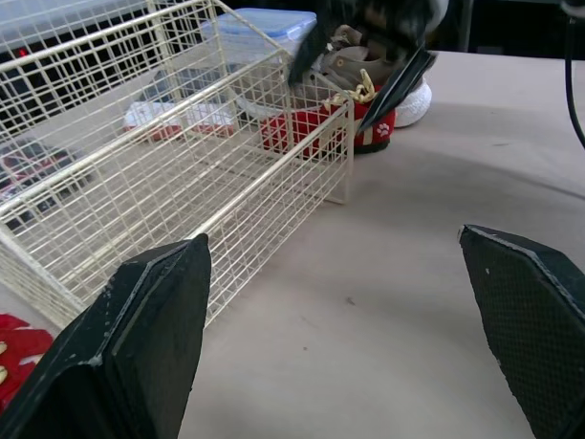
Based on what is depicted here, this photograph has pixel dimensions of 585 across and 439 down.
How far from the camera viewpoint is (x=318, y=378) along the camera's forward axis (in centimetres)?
24.1

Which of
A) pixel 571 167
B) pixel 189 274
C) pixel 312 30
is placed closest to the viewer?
pixel 189 274

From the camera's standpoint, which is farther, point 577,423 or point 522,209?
point 522,209

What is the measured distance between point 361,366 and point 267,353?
65 millimetres

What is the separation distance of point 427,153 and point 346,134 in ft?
0.49

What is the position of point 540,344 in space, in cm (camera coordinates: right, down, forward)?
(4.6, 2.3, 6.8)

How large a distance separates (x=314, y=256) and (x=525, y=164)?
0.834ft

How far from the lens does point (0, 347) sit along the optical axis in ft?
0.72

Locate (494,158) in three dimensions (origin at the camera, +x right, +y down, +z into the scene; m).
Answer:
(0.222, -0.068, 0.409)

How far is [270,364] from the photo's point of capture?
25.3 centimetres

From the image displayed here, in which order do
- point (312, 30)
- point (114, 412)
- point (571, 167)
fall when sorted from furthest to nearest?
point (571, 167)
point (312, 30)
point (114, 412)

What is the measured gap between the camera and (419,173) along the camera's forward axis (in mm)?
403

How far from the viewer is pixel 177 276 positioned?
7.4 cm

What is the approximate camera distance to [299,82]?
287 millimetres

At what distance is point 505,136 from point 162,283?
1.553ft

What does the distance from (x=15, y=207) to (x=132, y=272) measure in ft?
0.53

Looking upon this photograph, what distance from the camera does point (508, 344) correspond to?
7.9 centimetres

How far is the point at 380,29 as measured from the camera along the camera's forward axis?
0.27 meters

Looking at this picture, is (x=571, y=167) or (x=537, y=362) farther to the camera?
(x=571, y=167)

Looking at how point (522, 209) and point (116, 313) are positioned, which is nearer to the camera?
point (116, 313)

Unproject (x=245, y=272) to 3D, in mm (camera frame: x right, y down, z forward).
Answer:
(-38, 43, 312)

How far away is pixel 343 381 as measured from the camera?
0.24m

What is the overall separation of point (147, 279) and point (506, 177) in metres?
0.40
